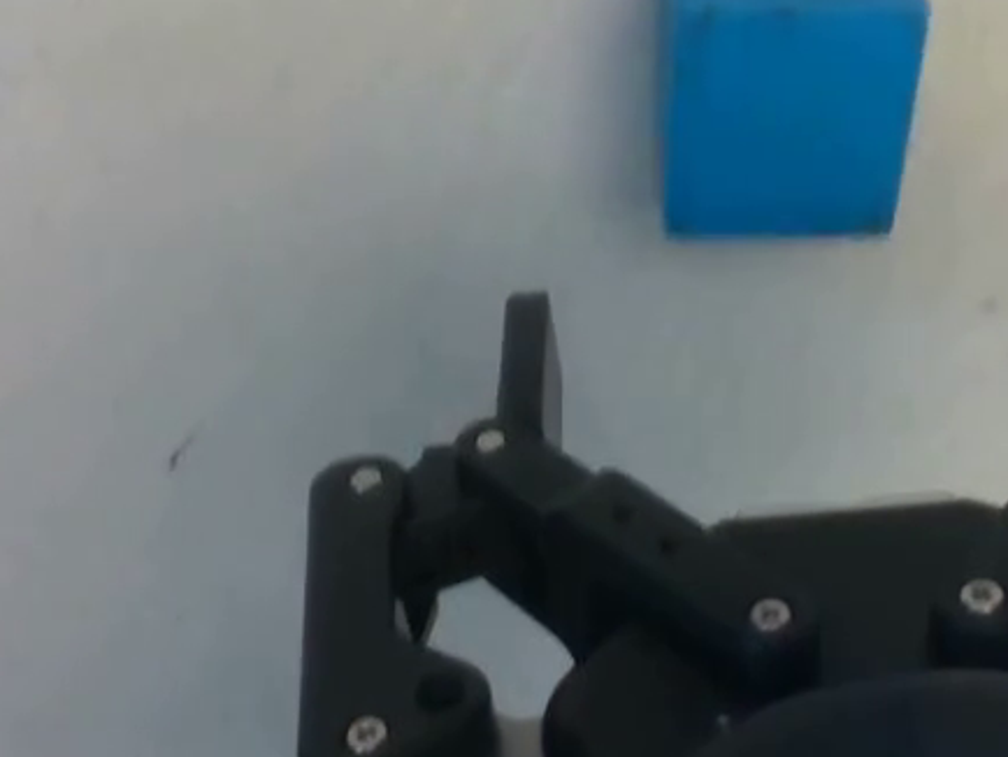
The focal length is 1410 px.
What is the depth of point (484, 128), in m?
0.332
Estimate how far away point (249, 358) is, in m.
0.375
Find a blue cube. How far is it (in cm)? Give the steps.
Location: (795, 17)
Edge pixels: (660, 76), (918, 76)
Size in pixels = 918 − 660 = 258 px
True size ≈ 5.0 cm
Depth = focal length × true size / size in pixels = 1410 × 5.0 / 258 = 27.3 cm
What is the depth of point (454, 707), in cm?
14.9
